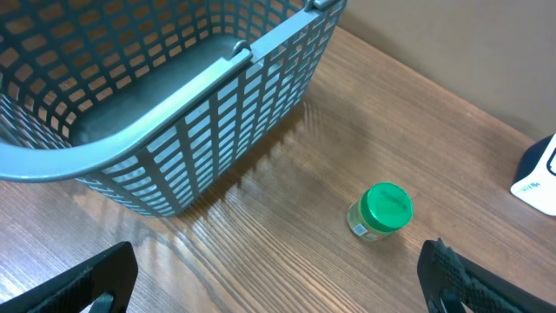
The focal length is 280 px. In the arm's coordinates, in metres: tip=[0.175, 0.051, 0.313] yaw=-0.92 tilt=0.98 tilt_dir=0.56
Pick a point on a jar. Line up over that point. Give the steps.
Jar: at (380, 212)
Where the gripper would land: (245, 300)
Gap right in the image: about 0.170 m
Gap up in the image: about 0.103 m
Image right, in the arm's axes = (cos(yaw), sin(yaw)) = (cos(-0.92), sin(-0.92)) = (0.606, -0.796)
Image up, in the arm's axes = (-sin(yaw), cos(yaw)) = (0.796, 0.606)
Move = gap right * image right + gap up * image up = 0.170 * (0.606, -0.796) + 0.103 * (0.796, 0.606) = (0.185, -0.073) m
New position = tip + move = (0.175, 0.051) + (0.185, -0.073) = (0.360, -0.022) m
Length of the move = sqrt(0.185^2 + (-0.073)^2) = 0.199 m
Lined up before moving (within 0.02 m)? 0.199 >= 0.02, so no
